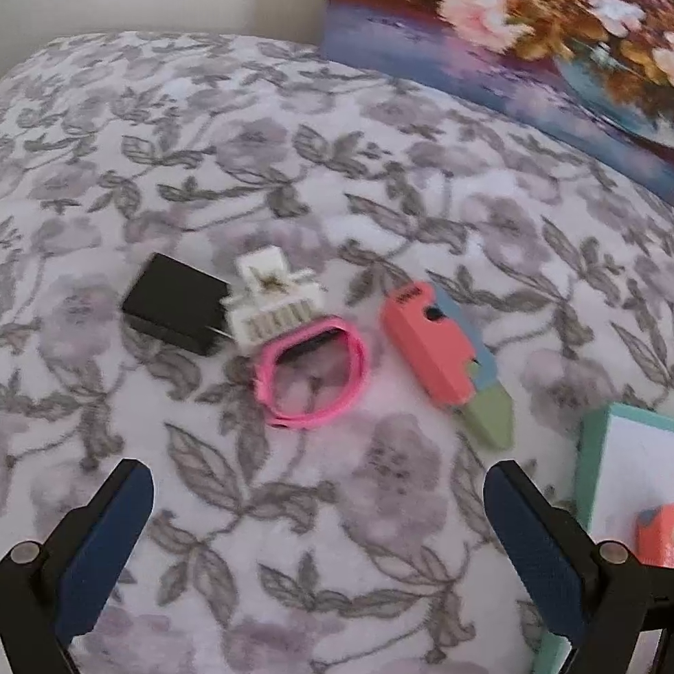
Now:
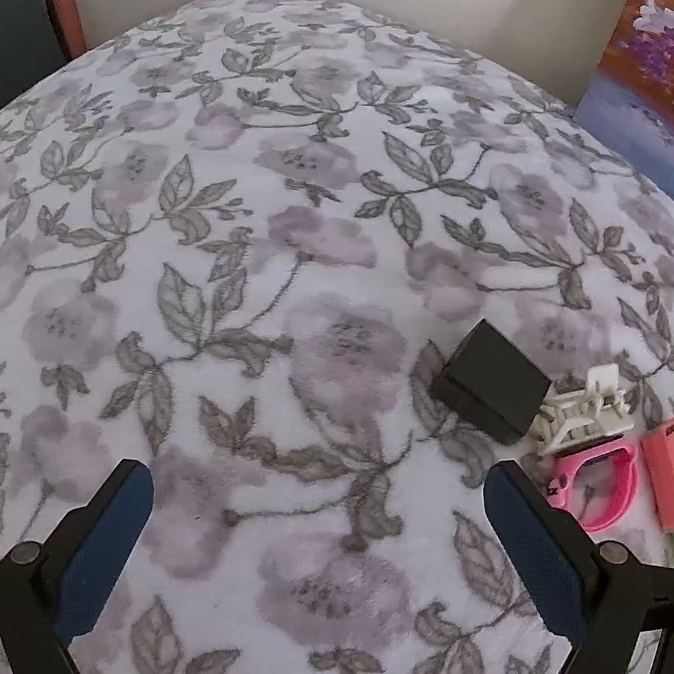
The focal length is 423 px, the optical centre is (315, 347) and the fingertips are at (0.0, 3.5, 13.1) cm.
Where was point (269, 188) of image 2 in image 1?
[32, 213]
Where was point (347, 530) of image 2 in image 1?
[83, 453]
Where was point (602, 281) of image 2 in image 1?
[323, 185]
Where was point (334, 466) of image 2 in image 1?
[69, 405]
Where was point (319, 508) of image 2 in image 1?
[62, 439]
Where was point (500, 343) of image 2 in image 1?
[177, 269]
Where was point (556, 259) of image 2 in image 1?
[269, 182]
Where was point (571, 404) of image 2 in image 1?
[239, 298]
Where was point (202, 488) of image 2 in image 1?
out of view
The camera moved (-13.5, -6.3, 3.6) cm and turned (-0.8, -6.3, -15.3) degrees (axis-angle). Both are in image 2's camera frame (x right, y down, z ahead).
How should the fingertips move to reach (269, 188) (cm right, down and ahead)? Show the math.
In image 1: (32, 213)
Lens distortion: too large to triangulate
Depth: about 26.9 cm
Right of the camera: about -3.1 cm
Down from the camera: about -10.7 cm
From the fingertips = (right, down, depth) - fingertips = (-3.1, -10.7, 26.9) - (0.0, 3.5, 13.1) = (-3.1, -14.2, 13.8) cm
Between the fingers? no
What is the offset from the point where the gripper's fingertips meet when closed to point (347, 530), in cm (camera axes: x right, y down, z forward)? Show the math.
In image 1: (83, 453)
Lens distortion: too large to triangulate
Depth: about 18.8 cm
Right of the camera: about 1.5 cm
Down from the camera: about 8.7 cm
From the fingertips = (right, down, depth) - fingertips = (1.5, 8.7, 18.8) - (0.0, 3.5, 13.1) = (1.5, 5.2, 5.7) cm
Between the fingers? no
